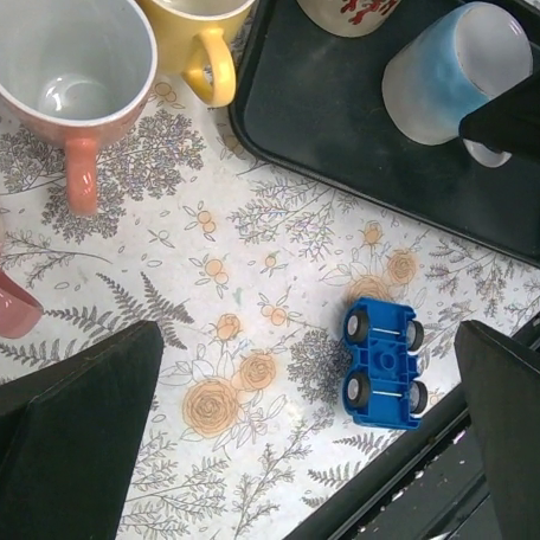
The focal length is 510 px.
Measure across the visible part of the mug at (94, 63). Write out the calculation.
Physical size ~ 7.9 cm
Endpoints: (17, 114), (150, 28)
Apparent size = sqrt((150 - 17)**2 + (114 - 28)**2) = 158 px
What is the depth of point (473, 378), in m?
0.134
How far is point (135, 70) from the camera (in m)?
0.291
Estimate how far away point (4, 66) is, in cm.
26.0
